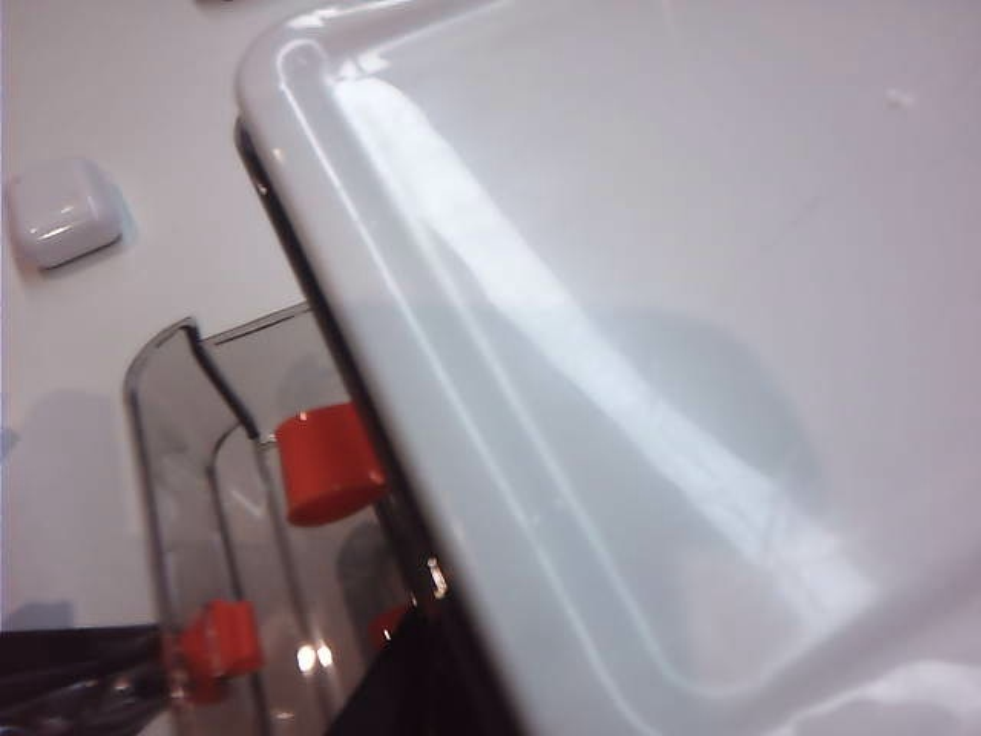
gripper advance to level with the small white case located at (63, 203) (centimetres) = 23.3
